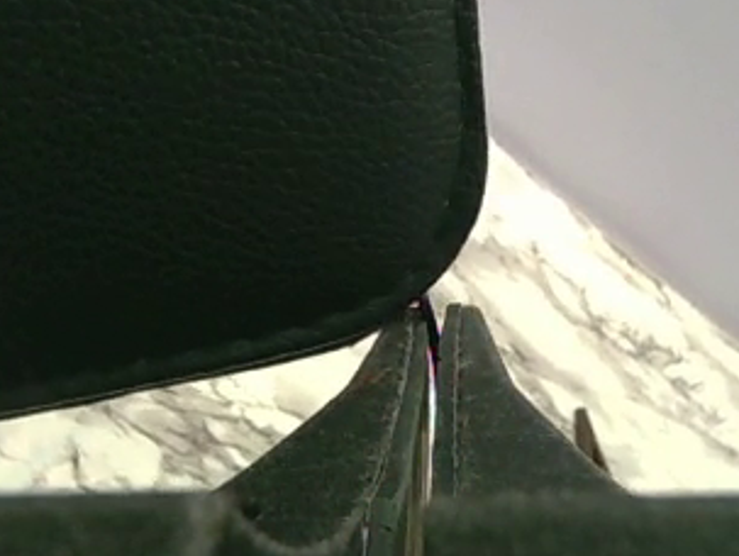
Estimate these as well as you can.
- What's the depth to pixel <289, 271>?
[A] 0.09m
[B] 0.13m
- [B]
- Measure how far pixel <457, 25> and pixel <289, 271> are from each other.
[A] 0.01m
[B] 0.02m
[C] 0.04m
- [C]
- Quick one: pixel <725, 81> or pixel <457, 25>, which is farther out from the camera?
[A] pixel <457, 25>
[B] pixel <725, 81>
- [B]
- From this vantage point, how far off is pixel <435, 71>?
[A] 0.06m
[B] 0.12m
[C] 0.24m
- [B]
- Estimate the camera's range to pixel <271, 274>.
[A] 0.19m
[B] 0.29m
[C] 0.43m
[D] 0.13m
- [D]
- From pixel <167, 193>, how far is pixel <435, 71>?
[A] 0.04m
[B] 0.08m
- [A]
- Looking at this photo, what's the depth of pixel <91, 357>?
[A] 0.21m
[B] 0.13m
- [B]
